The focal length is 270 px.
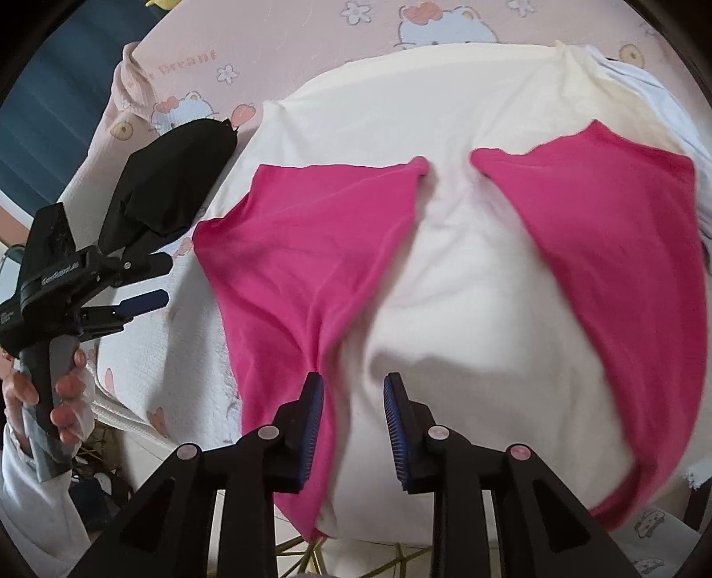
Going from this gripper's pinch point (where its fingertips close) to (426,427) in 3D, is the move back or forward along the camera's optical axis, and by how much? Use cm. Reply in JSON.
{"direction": "back", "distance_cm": 4.3}

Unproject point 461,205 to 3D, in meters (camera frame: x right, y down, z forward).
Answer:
(0.082, -0.078, 0.189)

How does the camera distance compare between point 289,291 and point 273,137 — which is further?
point 273,137

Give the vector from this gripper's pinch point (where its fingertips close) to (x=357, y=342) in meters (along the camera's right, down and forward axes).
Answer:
(0.000, -0.014, 0.040)

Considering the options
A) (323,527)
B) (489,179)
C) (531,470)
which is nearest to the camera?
(531,470)

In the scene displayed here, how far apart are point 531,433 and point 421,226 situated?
0.521ft

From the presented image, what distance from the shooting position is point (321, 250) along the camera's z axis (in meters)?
0.205

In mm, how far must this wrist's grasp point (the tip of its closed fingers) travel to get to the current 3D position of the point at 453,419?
60

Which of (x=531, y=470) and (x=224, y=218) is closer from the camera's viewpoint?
(x=531, y=470)

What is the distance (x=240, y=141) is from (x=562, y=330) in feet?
1.792

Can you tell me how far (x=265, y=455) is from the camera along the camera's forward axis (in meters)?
0.069

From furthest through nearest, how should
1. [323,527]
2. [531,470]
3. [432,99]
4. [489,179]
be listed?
[432,99] > [489,179] > [323,527] > [531,470]

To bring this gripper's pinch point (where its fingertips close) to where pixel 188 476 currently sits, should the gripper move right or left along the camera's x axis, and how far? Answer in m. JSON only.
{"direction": "left", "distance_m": 0.047}

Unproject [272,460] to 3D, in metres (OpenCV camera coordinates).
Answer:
(-0.025, 0.046, 0.069)

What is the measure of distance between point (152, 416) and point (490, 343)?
316 mm

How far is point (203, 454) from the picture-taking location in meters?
0.065

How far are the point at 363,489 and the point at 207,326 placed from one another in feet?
0.633

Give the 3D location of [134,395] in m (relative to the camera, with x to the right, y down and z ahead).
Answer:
(-0.267, 0.108, 0.236)

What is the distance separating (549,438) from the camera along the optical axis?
0.368ft

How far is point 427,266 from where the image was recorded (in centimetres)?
17.9

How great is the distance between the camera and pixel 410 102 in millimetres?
276

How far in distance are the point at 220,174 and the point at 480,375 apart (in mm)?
419

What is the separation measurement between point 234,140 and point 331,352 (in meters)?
0.401

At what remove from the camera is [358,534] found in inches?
4.89

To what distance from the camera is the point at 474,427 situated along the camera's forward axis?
130 mm

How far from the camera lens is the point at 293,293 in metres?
0.194

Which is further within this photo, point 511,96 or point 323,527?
point 511,96
